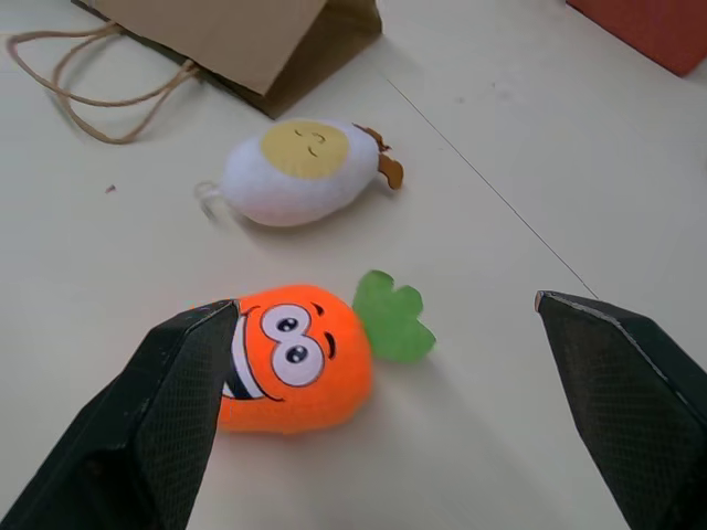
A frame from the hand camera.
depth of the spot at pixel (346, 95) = 336mm
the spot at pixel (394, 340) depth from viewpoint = 203mm
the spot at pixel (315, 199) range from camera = 235mm
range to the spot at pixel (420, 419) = 222mm
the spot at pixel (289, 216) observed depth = 239mm
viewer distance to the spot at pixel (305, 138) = 240mm
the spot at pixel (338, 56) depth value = 349mm
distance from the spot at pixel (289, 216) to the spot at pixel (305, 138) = 44mm
